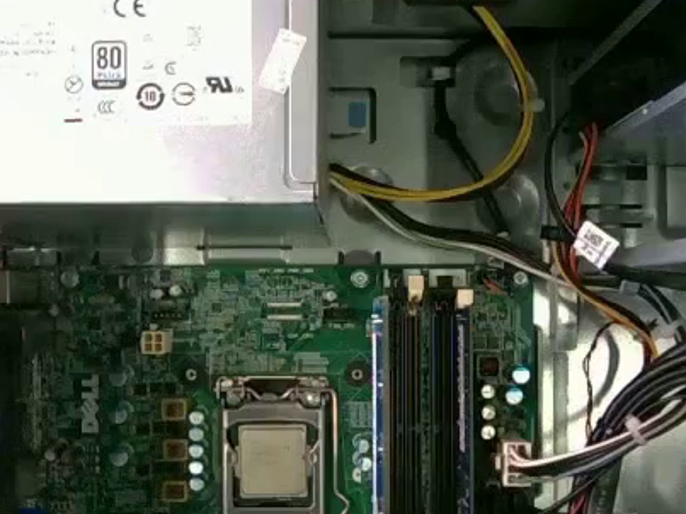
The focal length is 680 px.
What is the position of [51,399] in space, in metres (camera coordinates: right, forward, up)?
(-0.124, 0.285, -0.061)

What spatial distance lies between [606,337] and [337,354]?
0.391 ft

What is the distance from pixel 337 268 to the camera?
29.1cm

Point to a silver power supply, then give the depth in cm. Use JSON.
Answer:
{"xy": [58, 55], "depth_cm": 15.1}

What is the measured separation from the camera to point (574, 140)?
0.293 metres

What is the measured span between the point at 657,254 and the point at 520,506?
131 mm

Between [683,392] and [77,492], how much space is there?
24.5cm

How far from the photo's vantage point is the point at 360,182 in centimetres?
27.4

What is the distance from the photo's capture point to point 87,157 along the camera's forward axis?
0.491 ft

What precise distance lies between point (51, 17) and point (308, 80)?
0.059 meters

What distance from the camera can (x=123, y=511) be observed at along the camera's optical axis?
0.925 feet

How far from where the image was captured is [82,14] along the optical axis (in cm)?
15.1

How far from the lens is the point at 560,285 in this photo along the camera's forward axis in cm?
29.1

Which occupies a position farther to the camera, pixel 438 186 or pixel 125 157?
pixel 438 186

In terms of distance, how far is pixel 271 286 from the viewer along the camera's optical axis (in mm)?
289

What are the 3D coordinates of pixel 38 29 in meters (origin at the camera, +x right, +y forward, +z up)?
(-0.068, 0.151, 0.050)

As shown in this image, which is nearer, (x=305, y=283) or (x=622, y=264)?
(x=622, y=264)
